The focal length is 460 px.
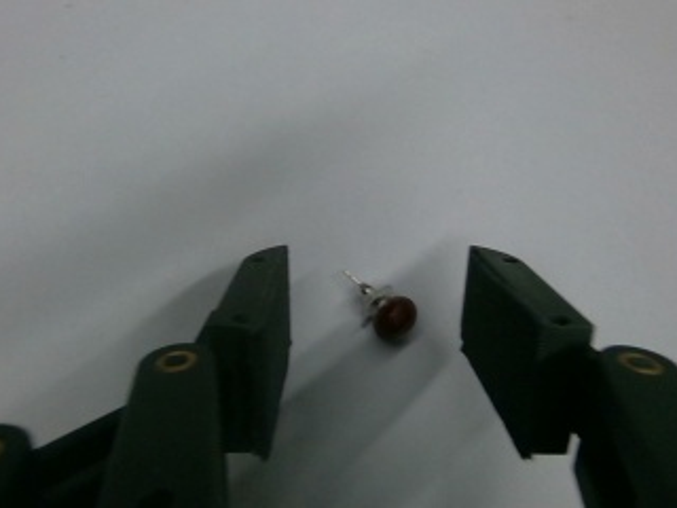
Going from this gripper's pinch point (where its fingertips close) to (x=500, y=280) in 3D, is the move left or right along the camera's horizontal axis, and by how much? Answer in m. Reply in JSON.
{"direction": "right", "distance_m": 0.020}

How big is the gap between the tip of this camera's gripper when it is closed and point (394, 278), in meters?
0.015

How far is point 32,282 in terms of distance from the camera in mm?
114

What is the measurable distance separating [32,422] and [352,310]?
80mm

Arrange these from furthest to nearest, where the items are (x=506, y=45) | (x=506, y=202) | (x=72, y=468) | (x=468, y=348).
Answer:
(x=506, y=45) → (x=506, y=202) → (x=468, y=348) → (x=72, y=468)

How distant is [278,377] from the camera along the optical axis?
8.2 cm

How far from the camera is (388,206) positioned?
0.134 metres

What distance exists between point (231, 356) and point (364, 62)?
0.374 feet

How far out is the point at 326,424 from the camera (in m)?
0.113

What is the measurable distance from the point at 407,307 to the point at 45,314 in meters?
0.089

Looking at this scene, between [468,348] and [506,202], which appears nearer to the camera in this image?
[468,348]

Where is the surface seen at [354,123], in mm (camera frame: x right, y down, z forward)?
(5, -40, 141)

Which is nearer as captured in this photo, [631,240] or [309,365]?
[309,365]

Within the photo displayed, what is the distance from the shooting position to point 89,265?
0.117 metres

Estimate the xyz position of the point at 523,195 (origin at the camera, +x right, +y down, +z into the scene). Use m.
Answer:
(0.057, -0.018, 0.141)

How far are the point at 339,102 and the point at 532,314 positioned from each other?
9.5cm

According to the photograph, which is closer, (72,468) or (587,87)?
(72,468)

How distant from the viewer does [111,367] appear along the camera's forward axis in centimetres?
11.0

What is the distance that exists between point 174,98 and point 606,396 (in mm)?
130

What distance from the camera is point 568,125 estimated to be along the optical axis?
0.152m

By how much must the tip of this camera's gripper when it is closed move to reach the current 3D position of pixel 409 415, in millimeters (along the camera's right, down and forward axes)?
(8, 33, 2)

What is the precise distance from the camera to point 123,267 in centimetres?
11.8

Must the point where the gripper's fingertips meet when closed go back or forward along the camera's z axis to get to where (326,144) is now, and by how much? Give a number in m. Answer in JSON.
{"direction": "forward", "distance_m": 0.024}

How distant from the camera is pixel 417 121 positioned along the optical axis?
0.474 ft

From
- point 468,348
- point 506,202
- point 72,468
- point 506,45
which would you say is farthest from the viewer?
point 506,45

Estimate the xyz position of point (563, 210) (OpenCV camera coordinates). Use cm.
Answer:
(6.9, -1.3, 14.1)
